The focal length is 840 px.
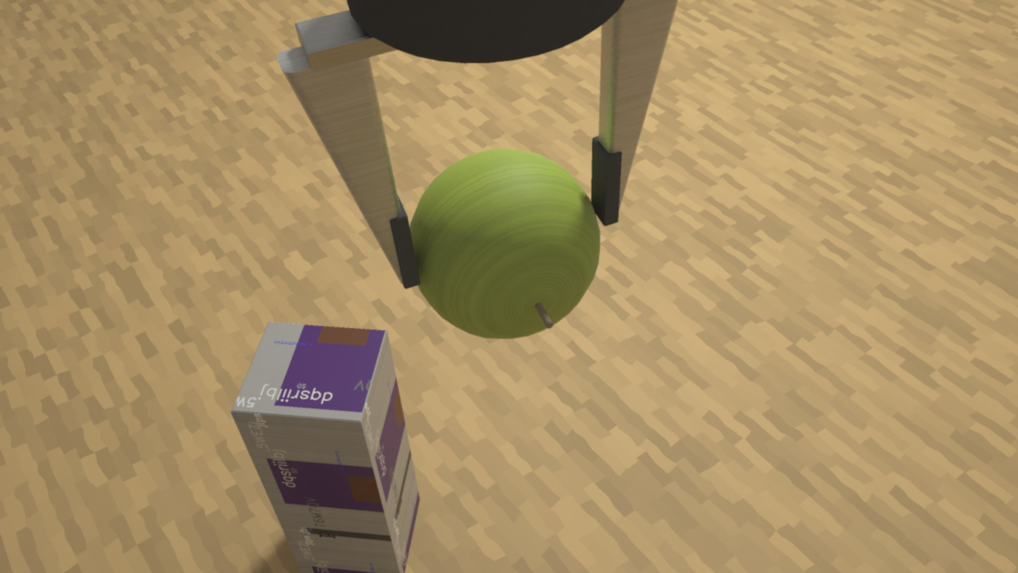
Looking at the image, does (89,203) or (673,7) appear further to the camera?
(89,203)

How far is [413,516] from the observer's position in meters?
0.599

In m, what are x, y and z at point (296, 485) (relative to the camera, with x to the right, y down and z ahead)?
(-0.125, 0.117, 0.495)

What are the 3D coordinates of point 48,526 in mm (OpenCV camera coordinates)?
(-335, 174, 613)

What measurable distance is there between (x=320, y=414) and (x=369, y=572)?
17.8 centimetres

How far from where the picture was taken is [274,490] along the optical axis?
50.2cm

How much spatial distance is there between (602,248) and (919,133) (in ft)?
1.301

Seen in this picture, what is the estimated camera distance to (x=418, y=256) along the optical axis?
0.290 meters

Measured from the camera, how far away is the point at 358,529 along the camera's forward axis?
20.69 inches

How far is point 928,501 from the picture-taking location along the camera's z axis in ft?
2.000

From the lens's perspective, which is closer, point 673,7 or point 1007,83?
point 673,7

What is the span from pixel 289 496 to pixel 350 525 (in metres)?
0.044

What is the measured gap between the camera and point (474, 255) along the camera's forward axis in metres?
0.275

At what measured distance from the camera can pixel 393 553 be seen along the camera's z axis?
0.545 meters

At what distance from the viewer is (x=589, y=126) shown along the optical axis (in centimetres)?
94.0

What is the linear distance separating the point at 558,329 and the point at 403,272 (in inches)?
18.04

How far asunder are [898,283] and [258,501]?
577 mm

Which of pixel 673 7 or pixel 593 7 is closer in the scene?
pixel 593 7

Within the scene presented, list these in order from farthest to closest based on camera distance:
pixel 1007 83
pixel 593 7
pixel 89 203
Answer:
pixel 1007 83, pixel 89 203, pixel 593 7

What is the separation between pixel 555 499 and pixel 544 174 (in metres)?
0.386

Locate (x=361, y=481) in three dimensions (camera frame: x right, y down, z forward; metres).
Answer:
(-0.084, 0.111, 0.483)

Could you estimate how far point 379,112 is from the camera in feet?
0.782

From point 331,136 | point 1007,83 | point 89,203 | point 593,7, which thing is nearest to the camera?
point 593,7
